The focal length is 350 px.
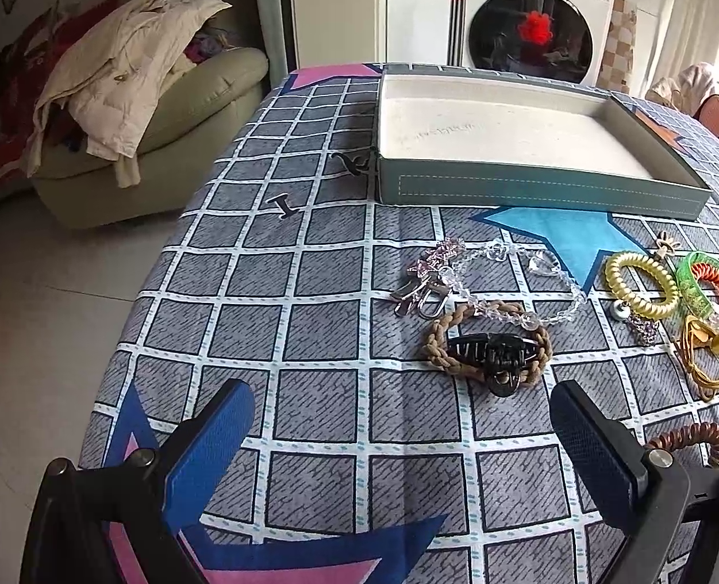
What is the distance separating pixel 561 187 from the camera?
20.7 centimetres

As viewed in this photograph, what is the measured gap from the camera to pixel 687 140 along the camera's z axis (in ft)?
1.076

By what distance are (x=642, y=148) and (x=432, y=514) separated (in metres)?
0.405

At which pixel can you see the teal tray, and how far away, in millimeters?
(541,189), 211 millimeters

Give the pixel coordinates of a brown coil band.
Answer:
[691,439]

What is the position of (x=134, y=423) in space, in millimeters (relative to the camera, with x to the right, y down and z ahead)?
(-117, 67, 147)

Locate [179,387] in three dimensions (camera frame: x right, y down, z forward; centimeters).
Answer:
(-9.4, 4.9, 16.2)

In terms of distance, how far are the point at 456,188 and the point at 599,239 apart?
0.107m

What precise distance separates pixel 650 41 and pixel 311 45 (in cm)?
147.3

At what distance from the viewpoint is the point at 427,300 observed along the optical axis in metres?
0.182

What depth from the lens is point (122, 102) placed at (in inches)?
27.00

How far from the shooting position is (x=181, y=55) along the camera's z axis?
80.0 centimetres

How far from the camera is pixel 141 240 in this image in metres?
1.104

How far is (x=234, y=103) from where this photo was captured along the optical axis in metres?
0.824

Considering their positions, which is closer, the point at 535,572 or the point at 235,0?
the point at 535,572

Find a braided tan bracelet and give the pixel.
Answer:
(438, 341)

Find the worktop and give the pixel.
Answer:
[329,335]

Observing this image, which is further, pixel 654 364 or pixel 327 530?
pixel 654 364

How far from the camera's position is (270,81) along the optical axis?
1.054 meters

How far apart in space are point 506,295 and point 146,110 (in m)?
0.991

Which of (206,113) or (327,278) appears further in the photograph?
(206,113)

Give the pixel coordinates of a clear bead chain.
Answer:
[518,284]
